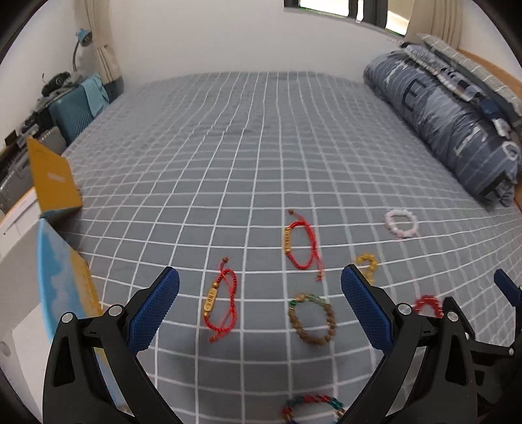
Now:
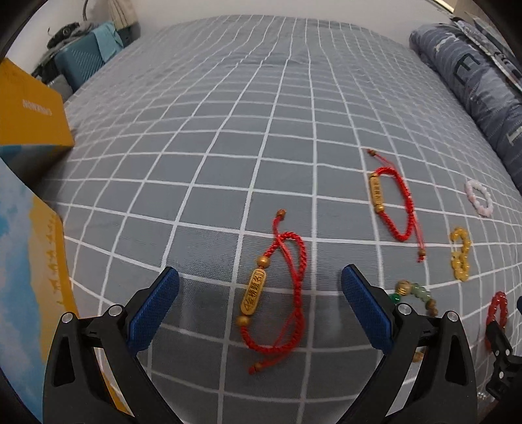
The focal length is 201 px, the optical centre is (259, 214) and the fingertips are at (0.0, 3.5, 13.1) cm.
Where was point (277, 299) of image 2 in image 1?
[222, 303]
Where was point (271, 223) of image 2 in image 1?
[219, 265]
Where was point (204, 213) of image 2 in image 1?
[184, 260]
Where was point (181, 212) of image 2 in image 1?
[171, 260]
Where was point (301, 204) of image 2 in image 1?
[237, 253]
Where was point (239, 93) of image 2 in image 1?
[204, 170]
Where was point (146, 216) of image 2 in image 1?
[151, 263]
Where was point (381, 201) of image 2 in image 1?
[289, 246]
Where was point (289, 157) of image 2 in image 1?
[232, 223]
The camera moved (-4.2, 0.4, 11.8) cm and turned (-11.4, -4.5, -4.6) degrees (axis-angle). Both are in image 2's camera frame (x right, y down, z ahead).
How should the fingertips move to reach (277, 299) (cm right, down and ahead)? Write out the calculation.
Match in image 1: (222, 303)
Lens distortion: too large to triangulate
Depth ≈ 11.4 cm
Right of the camera ≈ 1.1 cm
Down from the camera ≈ 5.1 cm
Offset = (right, down, depth) − fingertips = (1.1, 5.1, 11.4) − (0.0, 3.5, 13.1) = (1.1, 1.6, -1.7) cm
Is that point where the fingertips would close? maybe
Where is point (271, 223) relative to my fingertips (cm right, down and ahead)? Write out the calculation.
Match in image 1: (219, 265)
Lens distortion: too large to triangulate
Depth ≈ 14.1 cm
Right of the camera = (x − centre x) × depth ÷ focal length = (271 − 259) × 14.1 ÷ 201 = 0.8 cm
Down from the camera = (y − centre y) × depth ÷ focal length = (223 − 214) × 14.1 ÷ 201 = 0.6 cm
Offset = (right, down, depth) − fingertips = (0.8, 0.6, 14.1) − (0.0, 3.5, 13.1) = (0.8, -2.9, 1.0) cm
Is that point where the fingertips would close? no
